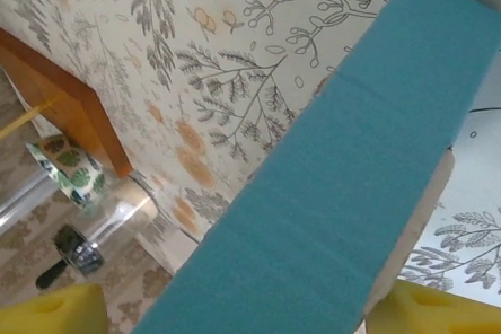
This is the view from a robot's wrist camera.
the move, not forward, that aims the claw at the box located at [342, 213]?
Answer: 1.8 centimeters right; 2.7 centimeters up
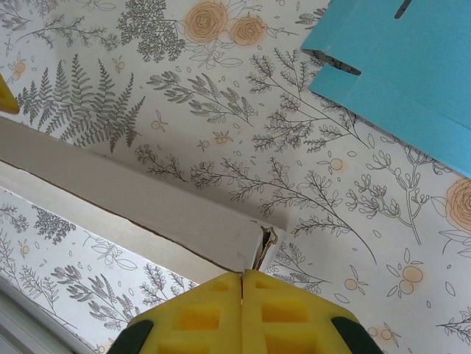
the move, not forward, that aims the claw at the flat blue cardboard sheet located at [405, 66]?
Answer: 11.7 centimeters right; 5.7 centimeters up
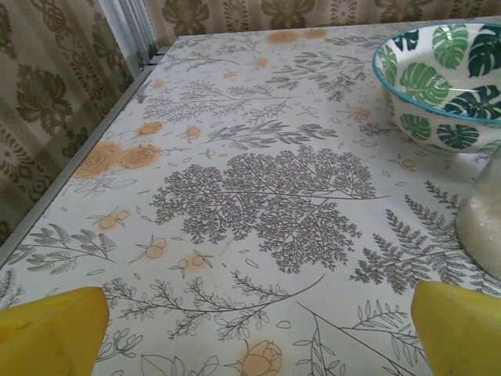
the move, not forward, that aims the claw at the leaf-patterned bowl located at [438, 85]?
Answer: 14.4 centimeters right; 4.1 centimeters up
